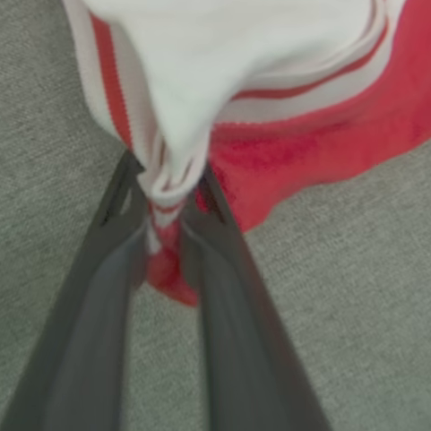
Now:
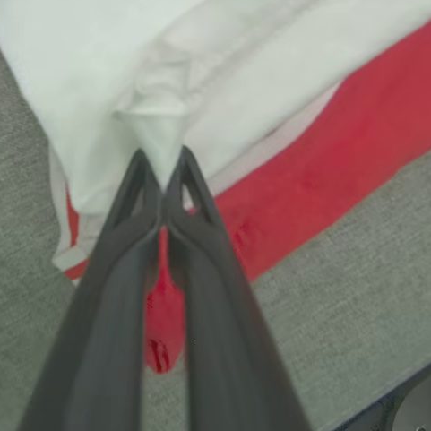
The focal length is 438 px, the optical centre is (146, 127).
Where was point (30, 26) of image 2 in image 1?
hidden
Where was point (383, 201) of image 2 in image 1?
out of view
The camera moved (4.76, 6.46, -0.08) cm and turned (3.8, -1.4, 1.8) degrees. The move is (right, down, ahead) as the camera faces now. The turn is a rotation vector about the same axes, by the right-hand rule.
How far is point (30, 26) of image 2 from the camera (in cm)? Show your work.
Match in image 1: hidden, so can't triangulate
Depth by eye ≈ 11.8 cm
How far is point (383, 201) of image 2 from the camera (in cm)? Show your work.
Match in image 1: out of view, so can't triangulate
Depth by eye ≈ 14.3 cm
